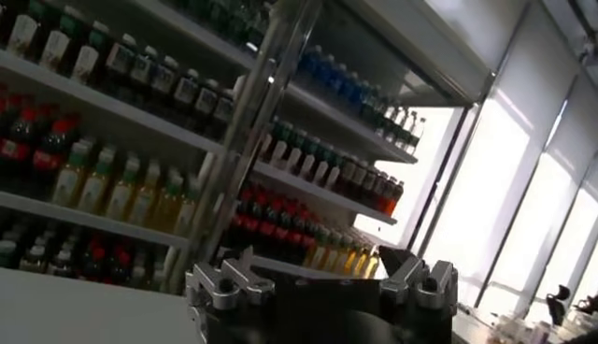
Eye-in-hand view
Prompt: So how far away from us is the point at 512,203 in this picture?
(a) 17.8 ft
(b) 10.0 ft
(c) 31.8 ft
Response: b

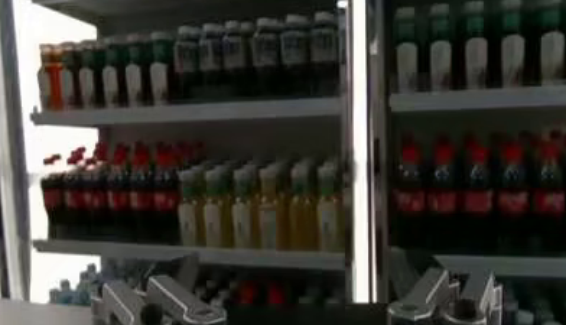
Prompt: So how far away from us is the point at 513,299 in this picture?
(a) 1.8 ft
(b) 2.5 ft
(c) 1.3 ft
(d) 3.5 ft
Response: d

